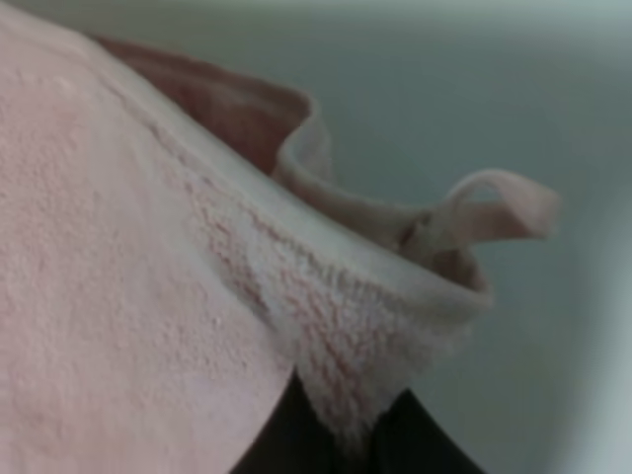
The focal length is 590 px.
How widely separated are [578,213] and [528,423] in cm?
8.3

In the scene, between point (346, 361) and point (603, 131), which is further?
point (603, 131)

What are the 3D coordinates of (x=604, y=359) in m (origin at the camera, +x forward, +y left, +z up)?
(0.220, -0.106, -0.043)

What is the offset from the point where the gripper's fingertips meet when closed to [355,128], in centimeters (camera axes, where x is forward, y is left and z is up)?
(8.6, -1.0, 6.9)

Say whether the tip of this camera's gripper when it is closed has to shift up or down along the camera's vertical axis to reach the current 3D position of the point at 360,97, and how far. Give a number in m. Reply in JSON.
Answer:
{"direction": "up", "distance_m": 0.079}

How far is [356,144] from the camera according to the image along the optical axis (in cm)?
20.7

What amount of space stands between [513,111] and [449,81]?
23mm

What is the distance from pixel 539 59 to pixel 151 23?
128 millimetres

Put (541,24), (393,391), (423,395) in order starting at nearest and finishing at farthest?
(393,391) → (541,24) → (423,395)

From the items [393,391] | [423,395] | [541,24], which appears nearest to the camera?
[393,391]

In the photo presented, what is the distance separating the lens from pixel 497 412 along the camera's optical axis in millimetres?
230

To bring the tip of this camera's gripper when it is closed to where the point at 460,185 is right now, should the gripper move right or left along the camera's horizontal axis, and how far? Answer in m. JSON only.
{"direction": "right", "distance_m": 0.046}

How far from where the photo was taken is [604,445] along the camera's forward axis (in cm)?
23.0

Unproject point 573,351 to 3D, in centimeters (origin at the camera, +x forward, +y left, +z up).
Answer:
(22.0, -9.5, -4.0)

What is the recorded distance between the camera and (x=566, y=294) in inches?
8.43

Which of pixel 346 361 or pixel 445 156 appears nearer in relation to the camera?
pixel 346 361

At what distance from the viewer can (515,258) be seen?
212mm

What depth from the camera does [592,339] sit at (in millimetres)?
218

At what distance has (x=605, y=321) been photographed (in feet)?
0.707

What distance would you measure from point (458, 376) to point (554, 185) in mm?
79

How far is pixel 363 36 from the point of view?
0.644 ft

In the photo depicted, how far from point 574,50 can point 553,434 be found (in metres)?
0.141

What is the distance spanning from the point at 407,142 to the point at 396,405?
0.424ft

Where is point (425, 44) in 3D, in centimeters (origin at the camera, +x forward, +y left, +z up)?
(19.5, -3.6, 6.4)

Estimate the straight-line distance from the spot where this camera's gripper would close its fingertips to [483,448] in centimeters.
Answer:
14.1

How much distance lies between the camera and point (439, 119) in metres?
0.202

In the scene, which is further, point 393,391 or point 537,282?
point 537,282
